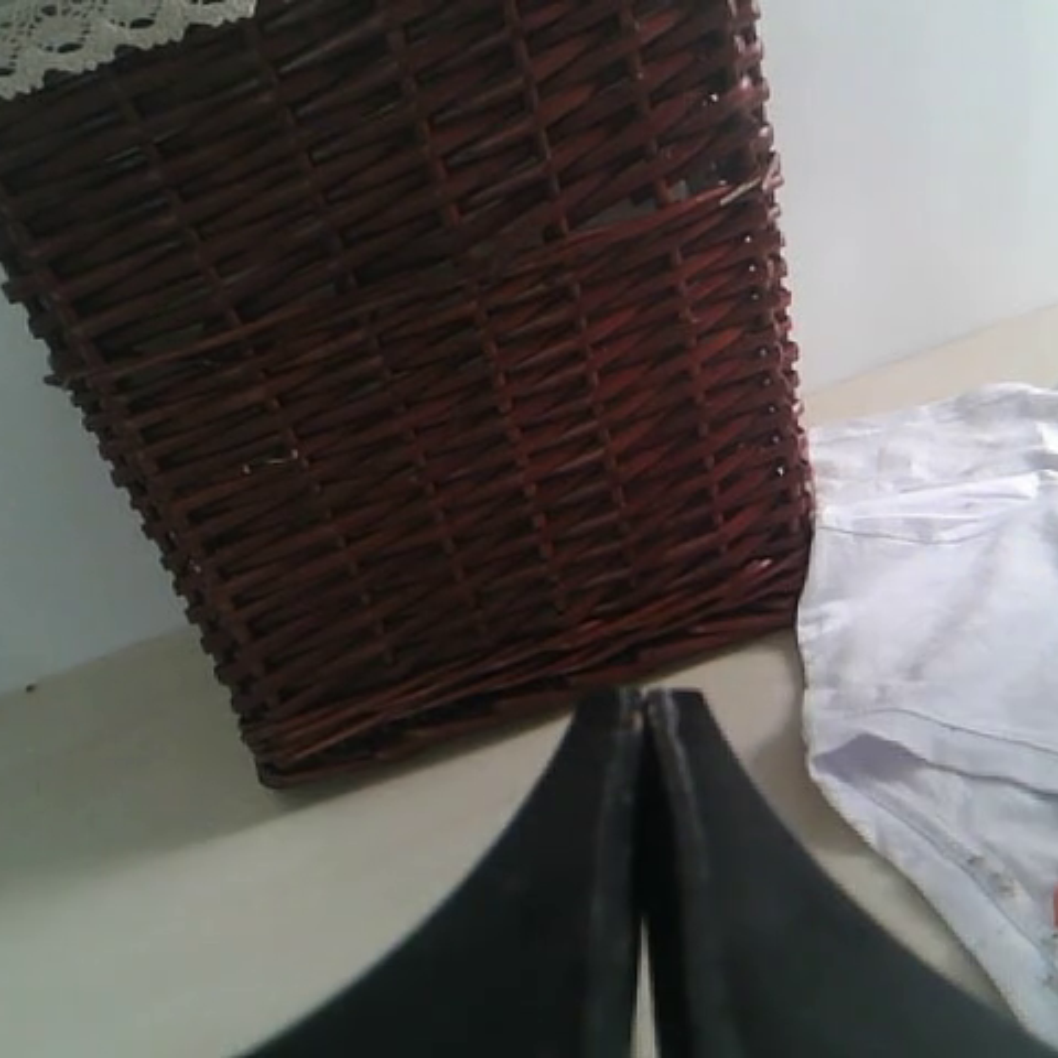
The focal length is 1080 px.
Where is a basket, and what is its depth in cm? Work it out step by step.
Pixel: (402, 375)
Opposite edges: (84, 414), (789, 319)
Size in pixels = √((789 - 84)² + (414 - 319)²) = 711 px
True size ≈ 27.4 cm
Distance from the camera = focal length × true size / size in pixels = 1080 × 27.4 / 711 = 41.6 cm
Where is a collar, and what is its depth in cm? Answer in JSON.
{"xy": [975, 772], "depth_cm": 39.5}
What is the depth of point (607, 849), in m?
0.084
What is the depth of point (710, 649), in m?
0.501
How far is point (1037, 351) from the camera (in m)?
0.696
